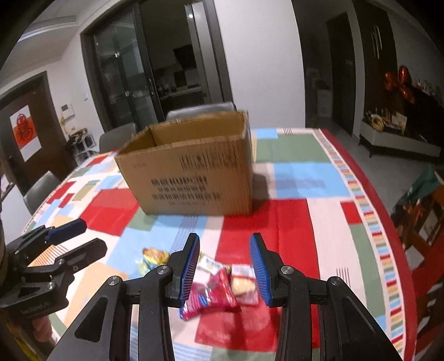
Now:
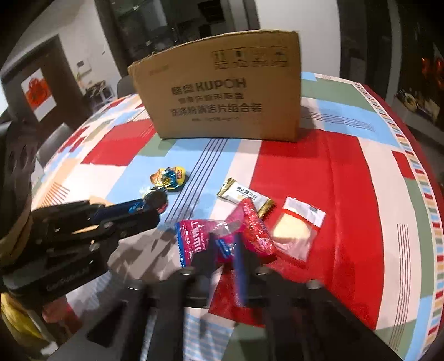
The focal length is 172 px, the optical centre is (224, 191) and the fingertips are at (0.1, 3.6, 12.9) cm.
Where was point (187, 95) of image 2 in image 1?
[163, 186]
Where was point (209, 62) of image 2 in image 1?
[177, 164]
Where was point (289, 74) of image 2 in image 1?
[238, 171]
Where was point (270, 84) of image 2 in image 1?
[224, 179]
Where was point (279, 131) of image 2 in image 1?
[236, 209]
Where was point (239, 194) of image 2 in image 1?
[208, 265]
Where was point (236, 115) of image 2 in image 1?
[202, 201]
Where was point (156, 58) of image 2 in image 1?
[137, 156]
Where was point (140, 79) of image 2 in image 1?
[125, 169]
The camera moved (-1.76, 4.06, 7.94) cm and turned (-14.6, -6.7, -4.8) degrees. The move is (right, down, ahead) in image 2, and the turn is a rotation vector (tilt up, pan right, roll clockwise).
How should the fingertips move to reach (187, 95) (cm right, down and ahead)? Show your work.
In image 1: (163, 186)
Lens distortion: too large to triangulate
Estimated depth: about 19.9 cm
Right of the camera: about -5.0 cm
Down from the camera: about -12.8 cm
Offset = (right, down, depth) - fingertips = (-5.0, -12.8, 19.9) - (0.1, 3.6, 12.9) = (-5.1, -16.4, 7.0) cm
Is that point where the fingertips would close? no
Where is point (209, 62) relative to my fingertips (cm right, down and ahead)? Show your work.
In image 1: (177, 164)
Lens distortion: too large to triangulate
Estimated depth: about 15.3 cm
Right of the camera: about -1.7 cm
Down from the camera: about -14.6 cm
Offset = (right, down, depth) - fingertips = (-1.7, -14.6, 15.3) - (0.1, 3.6, 12.9) = (-1.8, -18.2, 2.4) cm
Is that point where the fingertips would close? no
